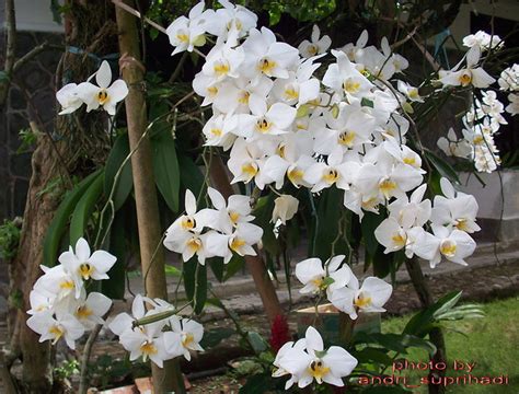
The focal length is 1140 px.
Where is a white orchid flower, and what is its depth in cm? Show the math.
Pixel: (318, 362)
Edges: (278, 359), (356, 366)
Size in the image = sqrt((356 - 278)**2 + (366 - 359)**2) = 78 px
True size ~ 9.0 cm
Depth = focal length * true size / size in the image = 1140 * 9.0 / 78 = 131.5 cm
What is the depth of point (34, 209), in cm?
199.5
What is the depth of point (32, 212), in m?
2.003
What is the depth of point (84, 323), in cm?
137.3
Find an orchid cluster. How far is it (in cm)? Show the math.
Pixel: (70, 296)
Edges: (44, 340), (95, 251)
Size in the image = sqrt((95 - 44)**2 + (340 - 251)**2) = 103 px
True size ~ 12.3 cm
Depth = focal length * true size / size in the image = 1140 * 12.3 / 103 = 136.1 cm
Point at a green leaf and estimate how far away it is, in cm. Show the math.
Pixel: (64, 219)
Edges: (43, 263), (97, 170)
Size in the image = sqrt((97 - 43)**2 + (263 - 170)**2) = 108 px
True size ~ 16.3 cm
Depth = focal length * true size / size in the image = 1140 * 16.3 / 108 = 172.1 cm
